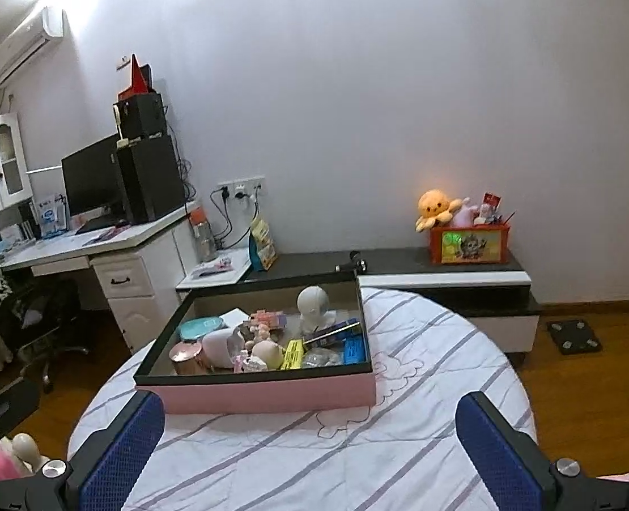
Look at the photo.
Comparing how far the white figurine at [313, 303] and the white striped quilt at [314, 502] are from the camera, the nearer is the white striped quilt.
Seen from the camera, of the rose-gold tin at [185, 357] and the low black-and-white cabinet at [445, 275] the further one is the low black-and-white cabinet.
The camera sees the spot at [245, 247] at a depth of 5.7ft.
As the crow flies, the white striped quilt at [314, 502] to the low black-and-white cabinet at [445, 275] is 3.8ft.
Measured from the camera, the spot at [67, 320] is 5.4ft away.
Of the spot at [117, 113] and the spot at [490, 365], the shallower in depth is the spot at [490, 365].
Given the spot at [278, 413] and the spot at [409, 120], the farther one from the lens is the spot at [409, 120].
